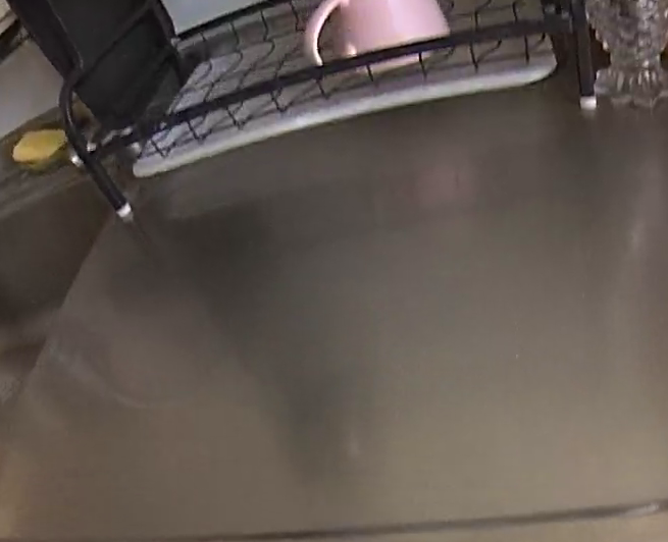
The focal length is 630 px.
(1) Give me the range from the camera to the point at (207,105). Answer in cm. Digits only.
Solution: 46.4
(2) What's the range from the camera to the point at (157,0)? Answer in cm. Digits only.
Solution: 65.5
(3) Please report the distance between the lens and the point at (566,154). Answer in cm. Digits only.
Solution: 39.3
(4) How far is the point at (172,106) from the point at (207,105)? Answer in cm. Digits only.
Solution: 16.4
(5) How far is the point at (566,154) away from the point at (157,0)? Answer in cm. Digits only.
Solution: 50.3
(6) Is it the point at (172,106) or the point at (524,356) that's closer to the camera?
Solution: point at (524,356)
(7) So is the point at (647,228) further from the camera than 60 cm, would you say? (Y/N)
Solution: N
